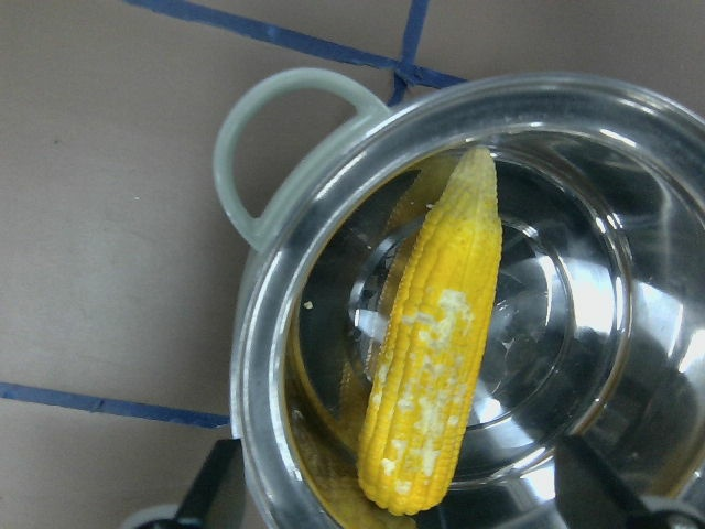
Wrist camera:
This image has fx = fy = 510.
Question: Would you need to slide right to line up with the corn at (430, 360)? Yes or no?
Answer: Yes.

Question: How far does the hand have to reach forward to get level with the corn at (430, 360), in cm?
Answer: The corn at (430, 360) is 8 cm ahead.

